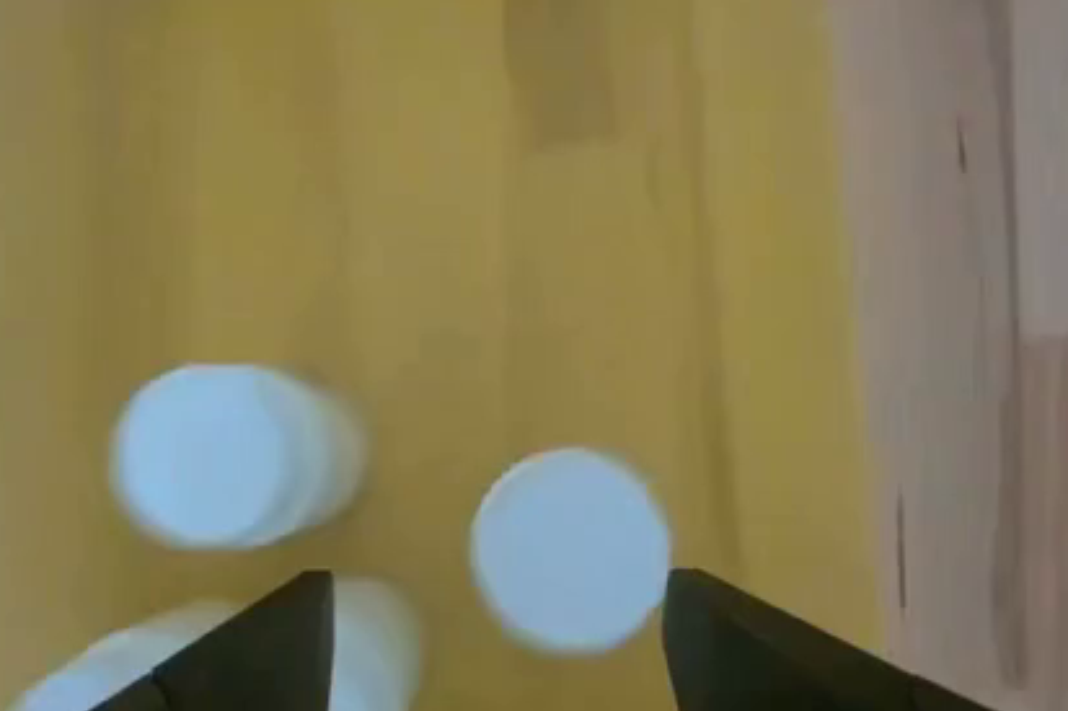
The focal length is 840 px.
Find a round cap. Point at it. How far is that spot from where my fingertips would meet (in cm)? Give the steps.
Where the fingertips would meet: at (502, 599), depth: about 10.9 cm
Round cap: at (570, 539), depth: about 15.8 cm
Forward = object depth - fingertip depth = 15.8 - 10.9 = 4.9 cm
Right of the fingertips: about 1.8 cm
Down from the fingertips: about -0.3 cm
Straight-line distance = sqrt(forward^2 + right^2 + down^2) = sqrt(4.9^2 + 1.8^2 + (-0.3)^2) = 5.2 cm
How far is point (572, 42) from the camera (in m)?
0.228
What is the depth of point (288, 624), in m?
0.087
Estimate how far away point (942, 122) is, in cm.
21.8
